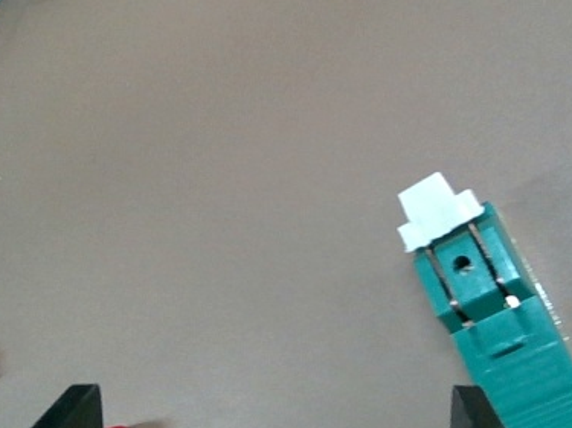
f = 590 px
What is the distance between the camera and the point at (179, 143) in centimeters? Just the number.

42.3

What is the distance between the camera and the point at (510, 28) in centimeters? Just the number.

31.8

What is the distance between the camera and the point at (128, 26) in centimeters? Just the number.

47.8

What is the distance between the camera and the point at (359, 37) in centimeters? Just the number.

36.7

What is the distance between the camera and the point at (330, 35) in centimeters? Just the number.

37.8

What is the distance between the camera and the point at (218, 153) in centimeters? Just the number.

40.3

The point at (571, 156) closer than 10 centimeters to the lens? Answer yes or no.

No

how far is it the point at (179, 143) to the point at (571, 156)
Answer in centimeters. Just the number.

25.8

